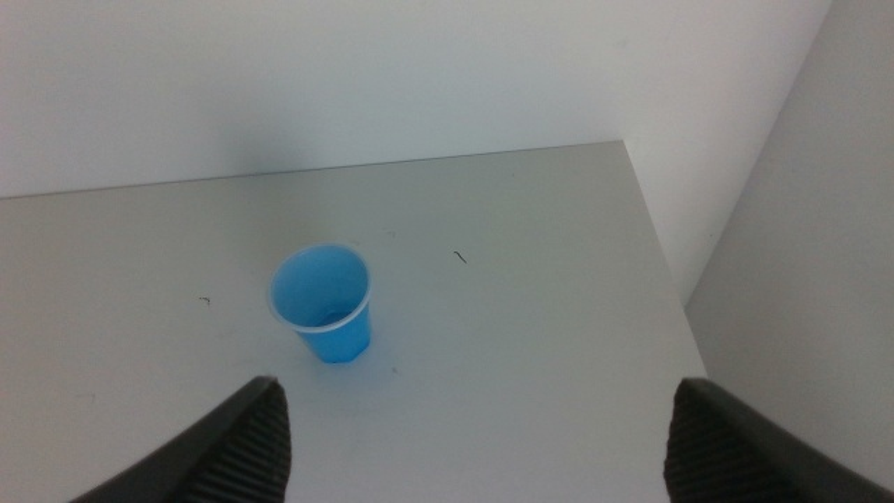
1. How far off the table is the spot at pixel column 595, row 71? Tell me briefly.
Its height is 88mm.
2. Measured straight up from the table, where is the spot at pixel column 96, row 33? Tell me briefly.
Its height is 172mm.
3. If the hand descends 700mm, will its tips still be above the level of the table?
no
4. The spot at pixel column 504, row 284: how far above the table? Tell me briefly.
It's 0mm up.
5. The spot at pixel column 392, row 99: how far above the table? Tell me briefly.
Its height is 81mm.
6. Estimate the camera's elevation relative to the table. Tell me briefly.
The camera is at 448mm.
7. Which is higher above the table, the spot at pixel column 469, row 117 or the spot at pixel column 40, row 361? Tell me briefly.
It's the spot at pixel column 469, row 117.
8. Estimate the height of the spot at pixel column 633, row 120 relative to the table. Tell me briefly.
Its height is 25mm.
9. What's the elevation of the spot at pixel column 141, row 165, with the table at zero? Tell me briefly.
Its height is 32mm.
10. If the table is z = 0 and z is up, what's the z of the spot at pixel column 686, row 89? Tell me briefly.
Its height is 57mm.
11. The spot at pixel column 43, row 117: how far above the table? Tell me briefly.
Its height is 101mm.
